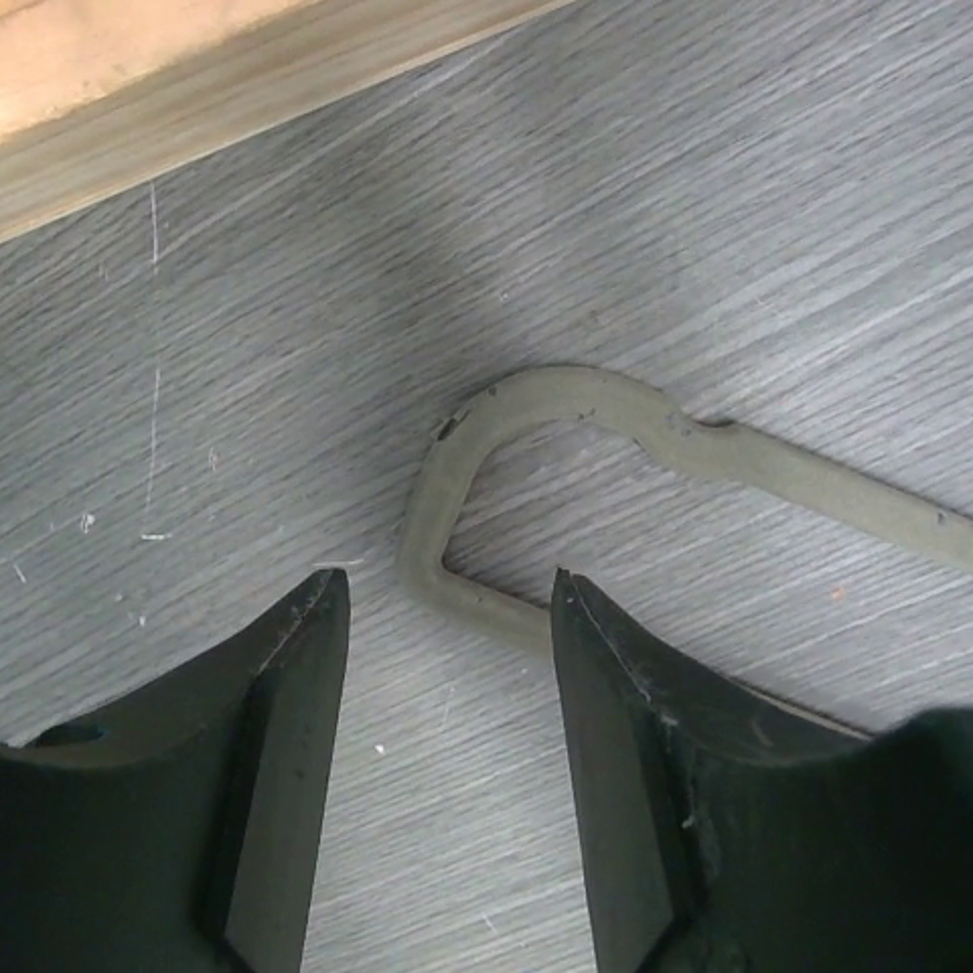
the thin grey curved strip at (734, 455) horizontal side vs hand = Right.
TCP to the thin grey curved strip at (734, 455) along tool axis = 4.0 centimetres.
